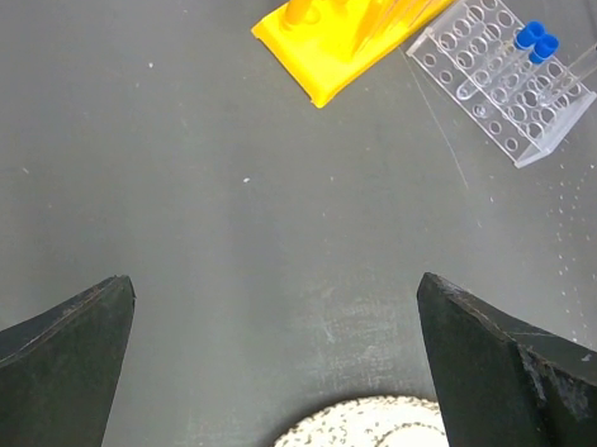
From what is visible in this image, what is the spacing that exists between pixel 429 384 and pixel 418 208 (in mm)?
128

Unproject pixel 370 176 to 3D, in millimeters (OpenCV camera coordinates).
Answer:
(53, -35, 374)

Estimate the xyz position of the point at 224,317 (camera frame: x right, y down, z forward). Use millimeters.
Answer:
(-49, 62, 324)

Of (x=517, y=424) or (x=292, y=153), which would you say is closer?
(x=517, y=424)

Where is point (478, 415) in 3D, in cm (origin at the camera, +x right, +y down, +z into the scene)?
(3.8, 4.1, 10.6)

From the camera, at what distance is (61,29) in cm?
33.4

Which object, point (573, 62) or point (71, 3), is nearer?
point (71, 3)

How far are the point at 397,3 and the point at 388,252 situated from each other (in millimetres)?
176

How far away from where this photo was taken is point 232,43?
36.7 cm

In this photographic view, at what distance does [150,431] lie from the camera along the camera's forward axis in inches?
11.69

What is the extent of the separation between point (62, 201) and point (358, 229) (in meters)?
0.20

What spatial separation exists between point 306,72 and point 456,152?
136mm

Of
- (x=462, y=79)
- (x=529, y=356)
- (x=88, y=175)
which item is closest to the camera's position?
(x=529, y=356)

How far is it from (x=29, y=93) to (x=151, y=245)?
0.13 metres

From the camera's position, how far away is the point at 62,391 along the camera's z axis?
10.0 cm

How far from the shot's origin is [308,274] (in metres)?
0.35

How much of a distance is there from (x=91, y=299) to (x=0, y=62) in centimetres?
28.0

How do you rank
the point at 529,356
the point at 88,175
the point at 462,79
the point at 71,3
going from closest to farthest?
the point at 529,356 < the point at 88,175 < the point at 71,3 < the point at 462,79

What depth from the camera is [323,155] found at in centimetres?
36.8

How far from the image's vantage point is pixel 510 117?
0.39 metres

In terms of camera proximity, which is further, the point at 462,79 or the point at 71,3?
the point at 462,79

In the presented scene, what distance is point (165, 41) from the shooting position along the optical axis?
1.158 feet

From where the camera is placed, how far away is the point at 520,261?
1.293 ft
